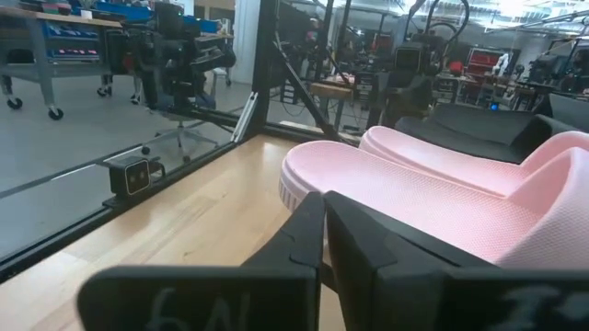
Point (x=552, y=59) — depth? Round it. Somewhere near 369 centimeters.
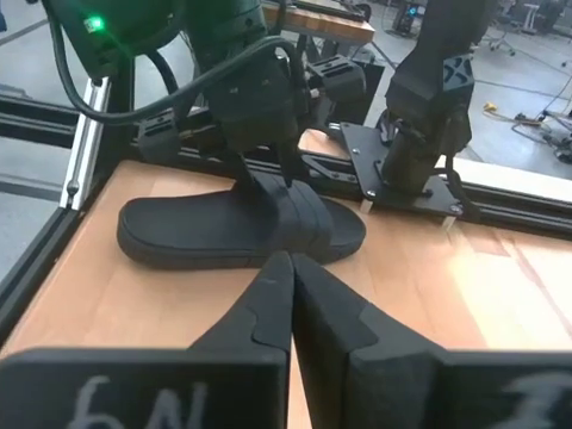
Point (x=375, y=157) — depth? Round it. Somewhere near 54 centimeters.
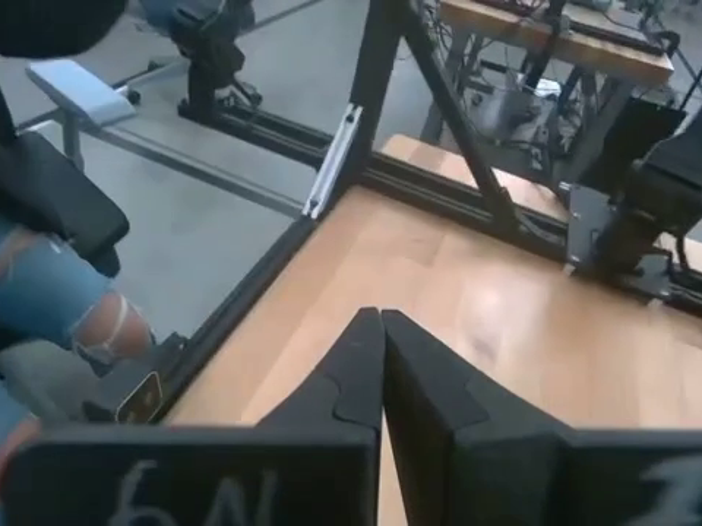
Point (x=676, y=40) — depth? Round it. Somewhere near 169 centimeters.
